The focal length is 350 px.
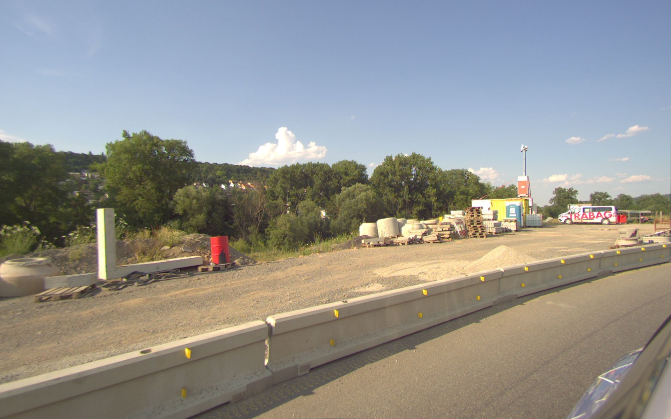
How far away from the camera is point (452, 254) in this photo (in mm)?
12288

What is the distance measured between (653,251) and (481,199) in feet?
105

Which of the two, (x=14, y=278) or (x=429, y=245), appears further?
(x=429, y=245)

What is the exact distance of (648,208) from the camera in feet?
134

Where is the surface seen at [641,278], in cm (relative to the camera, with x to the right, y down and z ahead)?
(627, 142, 701)

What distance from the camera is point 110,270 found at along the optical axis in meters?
9.10

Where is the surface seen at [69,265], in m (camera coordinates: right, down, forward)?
(-7.47, 1.66, 9.89)

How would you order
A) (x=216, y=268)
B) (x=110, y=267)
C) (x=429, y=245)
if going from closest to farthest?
1. (x=110, y=267)
2. (x=216, y=268)
3. (x=429, y=245)

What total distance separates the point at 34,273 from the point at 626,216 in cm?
5226

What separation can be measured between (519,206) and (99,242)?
30.2 meters

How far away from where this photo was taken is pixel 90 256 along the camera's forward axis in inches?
411

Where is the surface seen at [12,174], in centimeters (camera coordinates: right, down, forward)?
(-6819, -643, 7432)

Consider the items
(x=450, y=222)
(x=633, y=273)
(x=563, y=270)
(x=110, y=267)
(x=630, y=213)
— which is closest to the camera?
(x=563, y=270)

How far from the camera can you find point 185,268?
36.5ft

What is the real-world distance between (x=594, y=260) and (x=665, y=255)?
153 inches

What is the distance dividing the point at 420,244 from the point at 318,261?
5.82 metres

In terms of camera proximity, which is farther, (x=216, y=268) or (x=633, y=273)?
(x=216, y=268)

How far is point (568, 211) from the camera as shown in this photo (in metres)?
39.1

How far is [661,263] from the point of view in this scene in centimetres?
879

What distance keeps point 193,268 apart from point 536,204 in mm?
37503

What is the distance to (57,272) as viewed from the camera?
8679 millimetres

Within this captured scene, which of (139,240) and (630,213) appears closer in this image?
(139,240)

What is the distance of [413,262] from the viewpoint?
1027 centimetres
